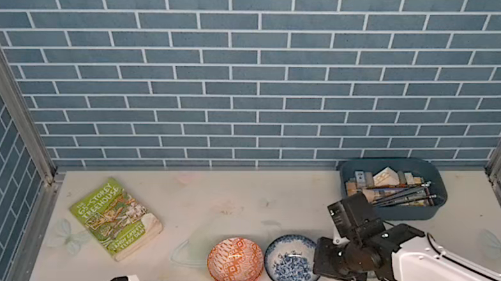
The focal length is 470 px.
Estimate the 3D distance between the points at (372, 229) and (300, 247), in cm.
25.9
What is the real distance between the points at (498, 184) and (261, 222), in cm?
66.8
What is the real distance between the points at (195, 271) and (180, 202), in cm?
21.2
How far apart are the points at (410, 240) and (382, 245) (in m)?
0.038
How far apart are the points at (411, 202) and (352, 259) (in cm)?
44.7
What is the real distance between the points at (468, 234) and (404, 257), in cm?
56.1
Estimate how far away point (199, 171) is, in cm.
125.6
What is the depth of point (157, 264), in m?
1.051
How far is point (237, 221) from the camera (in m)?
1.130
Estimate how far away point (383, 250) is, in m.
0.661
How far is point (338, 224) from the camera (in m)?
0.761
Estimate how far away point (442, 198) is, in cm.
111.6
